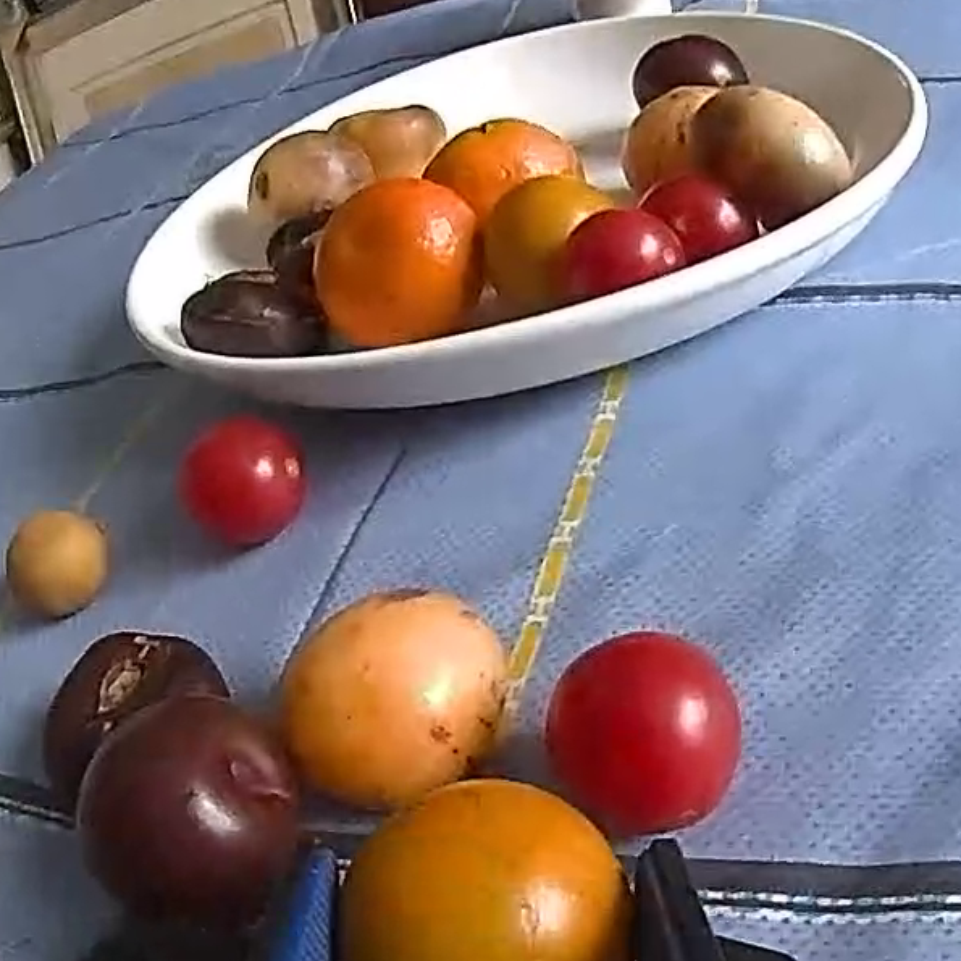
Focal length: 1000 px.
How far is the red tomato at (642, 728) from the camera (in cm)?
15.1
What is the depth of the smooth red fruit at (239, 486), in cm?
23.6
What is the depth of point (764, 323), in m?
0.24
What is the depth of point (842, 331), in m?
0.23
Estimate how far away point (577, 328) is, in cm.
20.0
